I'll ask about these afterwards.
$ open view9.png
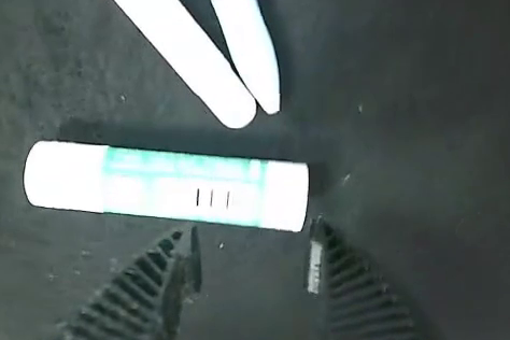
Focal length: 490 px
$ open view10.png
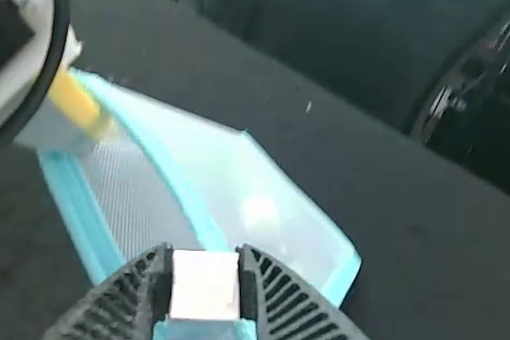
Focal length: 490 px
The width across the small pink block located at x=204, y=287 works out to 0.7 in.
